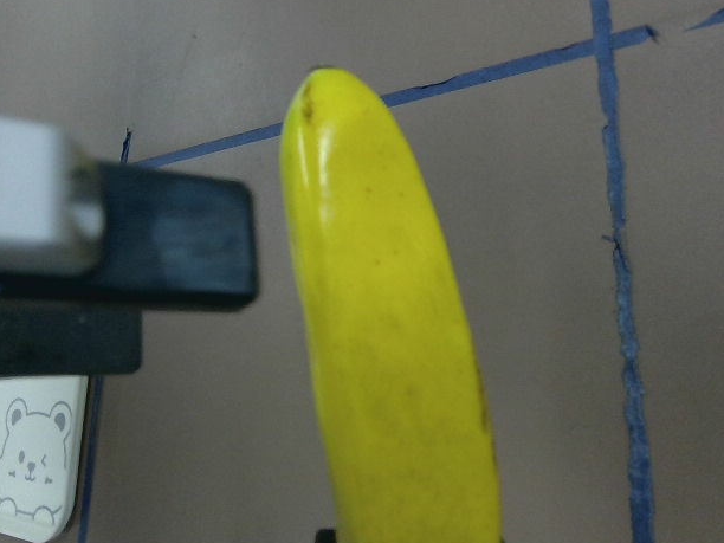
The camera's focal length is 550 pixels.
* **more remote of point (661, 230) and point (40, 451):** point (40, 451)
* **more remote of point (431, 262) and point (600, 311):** point (600, 311)
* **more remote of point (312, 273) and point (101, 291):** point (312, 273)
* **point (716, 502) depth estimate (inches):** 9.5
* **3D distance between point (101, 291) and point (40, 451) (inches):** 18.5
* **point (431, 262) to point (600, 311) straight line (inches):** 7.5
